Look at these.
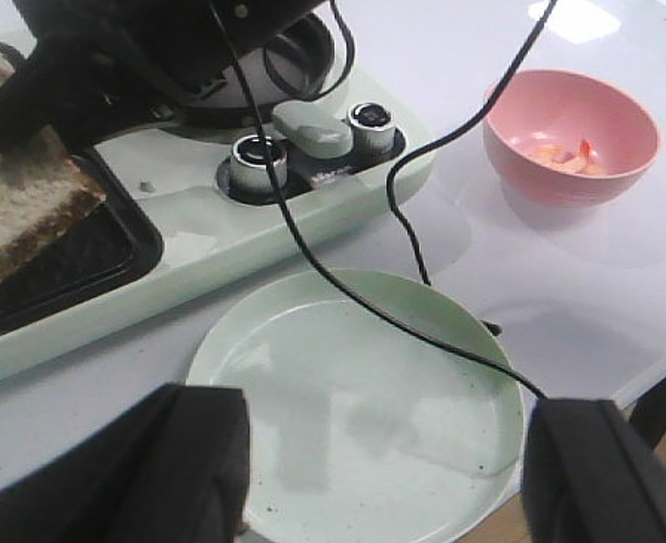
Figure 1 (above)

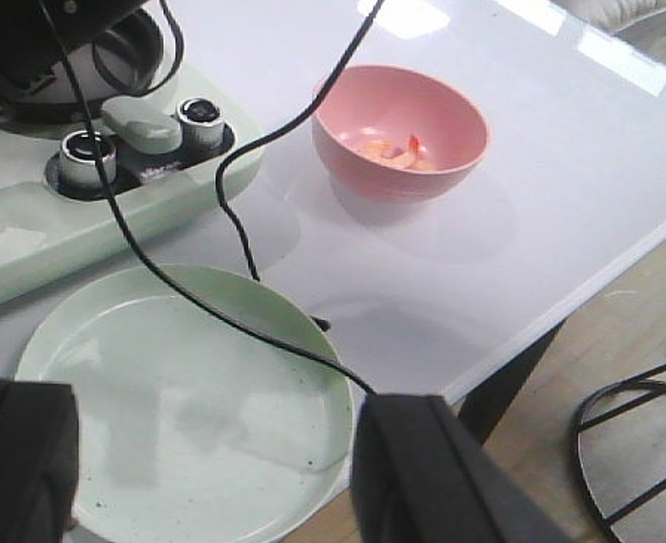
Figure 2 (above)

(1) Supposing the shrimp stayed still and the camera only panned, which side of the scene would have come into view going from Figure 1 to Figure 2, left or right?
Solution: right
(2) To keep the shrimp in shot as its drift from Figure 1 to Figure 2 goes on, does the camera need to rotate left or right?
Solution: left
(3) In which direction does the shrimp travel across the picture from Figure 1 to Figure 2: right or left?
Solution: left
